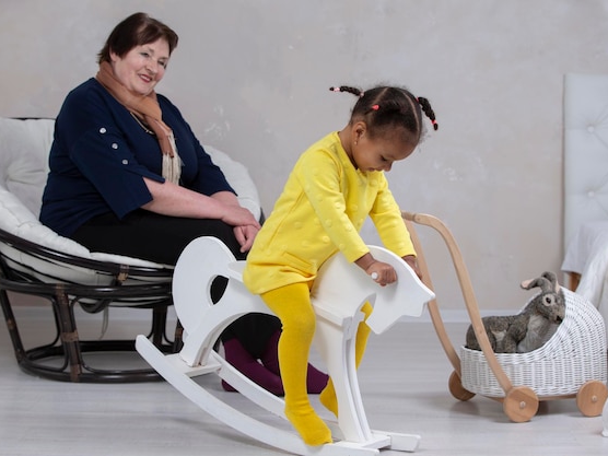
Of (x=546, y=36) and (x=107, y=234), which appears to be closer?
(x=107, y=234)

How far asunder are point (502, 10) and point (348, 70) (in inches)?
25.3

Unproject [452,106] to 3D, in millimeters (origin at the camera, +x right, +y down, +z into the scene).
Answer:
(583, -478, 6607)

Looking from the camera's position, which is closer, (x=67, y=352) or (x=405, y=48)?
(x=67, y=352)

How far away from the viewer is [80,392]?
4500 mm

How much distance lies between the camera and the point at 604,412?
12.5 ft

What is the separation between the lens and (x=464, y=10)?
258 inches

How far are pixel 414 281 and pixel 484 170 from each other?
3.49 m

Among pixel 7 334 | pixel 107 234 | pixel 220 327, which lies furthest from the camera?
pixel 7 334

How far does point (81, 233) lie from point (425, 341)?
1737mm

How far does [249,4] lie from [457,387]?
2.55m

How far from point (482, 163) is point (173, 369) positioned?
2.98 m

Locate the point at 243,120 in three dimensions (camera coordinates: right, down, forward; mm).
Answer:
(-239, -423, 6621)

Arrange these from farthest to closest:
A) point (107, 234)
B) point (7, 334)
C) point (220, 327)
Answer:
point (7, 334) > point (107, 234) > point (220, 327)

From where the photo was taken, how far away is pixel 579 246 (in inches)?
246

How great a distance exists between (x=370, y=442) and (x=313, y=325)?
0.27 metres

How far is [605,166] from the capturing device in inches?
258

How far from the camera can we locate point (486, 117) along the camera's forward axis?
6.63m

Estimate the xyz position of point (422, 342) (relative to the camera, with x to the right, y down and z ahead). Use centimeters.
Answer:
(42, 41, 597)

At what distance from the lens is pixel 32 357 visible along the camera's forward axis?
5093 millimetres

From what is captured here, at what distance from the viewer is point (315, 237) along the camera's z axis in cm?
351

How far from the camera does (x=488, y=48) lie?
21.6ft

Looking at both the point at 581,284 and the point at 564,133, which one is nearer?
the point at 581,284
